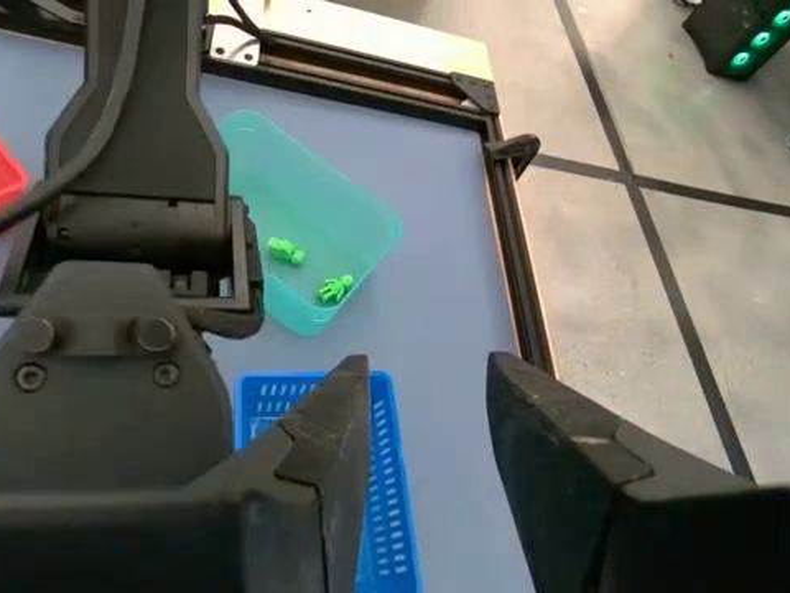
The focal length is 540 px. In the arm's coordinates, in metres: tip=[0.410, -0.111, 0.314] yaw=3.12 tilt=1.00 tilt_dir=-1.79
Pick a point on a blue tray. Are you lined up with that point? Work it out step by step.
Blue tray: pixel (385, 478)
Spot straight below the gripper: (252, 579)
Gap right in the picture ≈ 0.082 m
Gap up in the picture ≈ 0.065 m
Picture right, in the arm's axes = (cos(yaw), sin(yaw)) = (cos(3.12), sin(3.12)) = (-1.000, 0.022)
Picture up, in the arm's axes = (-sin(yaw), cos(yaw)) = (-0.022, -1.000)
Move = gap right × picture right + gap up × picture up = 0.082 × (-1.000, 0.022) + 0.065 × (-0.022, -1.000) = (-0.083, -0.063) m
Goal = tip + move = (0.410, -0.111) + (-0.083, -0.063) = (0.327, -0.174) m
Length of the move = √((-0.083)² + (-0.063)²) = 0.104 m
Lined up (within 0.02 m)? 0.104 ≥ 0.02, so no
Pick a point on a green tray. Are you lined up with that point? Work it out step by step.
Green tray: pixel (320, 231)
Spot straight below the gripper: (252, 579)
Gap right in the picture ≈ 0.023 m
Gap up in the picture ≈ 0.299 m
Picture right, in the arm's axes = (cos(yaw), sin(yaw)) = (cos(3.12), sin(3.12)) = (-1.000, 0.022)
Picture up, in the arm's axes = (-sin(yaw), cos(yaw)) = (-0.022, -1.000)
Move = gap right × picture right + gap up × picture up = 0.023 × (-1.000, 0.022) + 0.299 × (-0.022, -1.000) = (-0.030, -0.298) m
Goal = tip + move = (0.410, -0.111) + (-0.030, -0.298) = (0.380, -0.409) m
Length of the move = √((-0.030)² + (-0.298)²) = 0.300 m
Lined up (within 0.02 m)? 0.300 ≥ 0.02, so no
